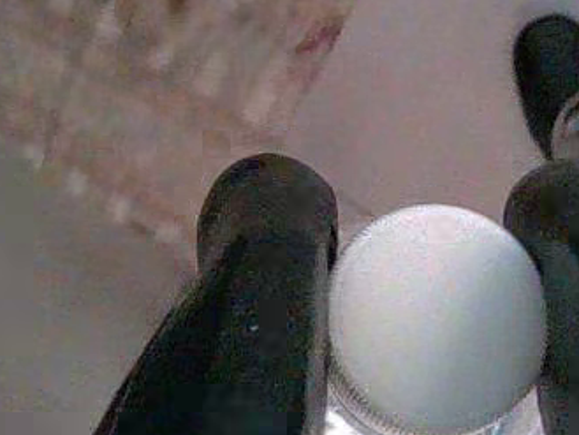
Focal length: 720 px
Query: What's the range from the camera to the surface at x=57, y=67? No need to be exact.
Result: About 699 millimeters from the camera.
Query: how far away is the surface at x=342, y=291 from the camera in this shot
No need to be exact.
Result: Around 83 millimeters.
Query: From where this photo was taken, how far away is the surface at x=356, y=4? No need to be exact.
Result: Roughly 603 millimeters from the viewpoint.
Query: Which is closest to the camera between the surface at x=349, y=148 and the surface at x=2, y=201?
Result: The surface at x=349, y=148, by the look of it.
